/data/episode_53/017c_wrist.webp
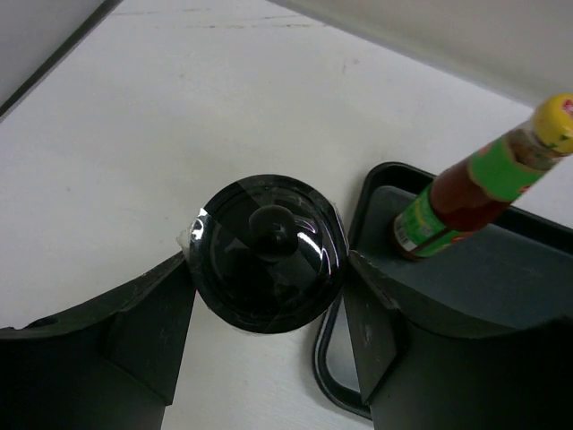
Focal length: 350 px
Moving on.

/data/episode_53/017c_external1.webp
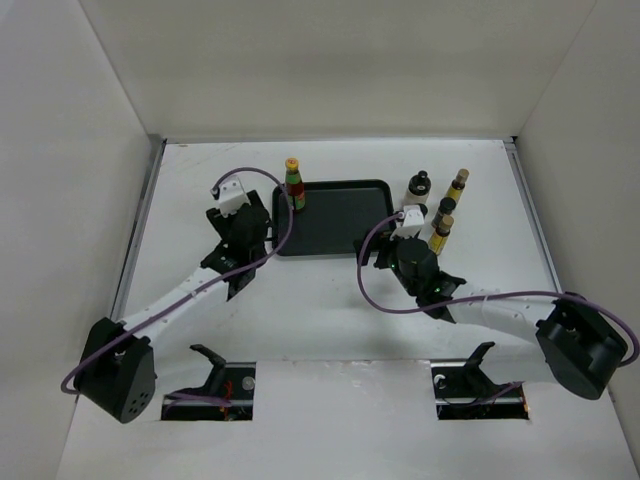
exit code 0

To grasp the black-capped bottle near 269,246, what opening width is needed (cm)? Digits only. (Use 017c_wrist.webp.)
6
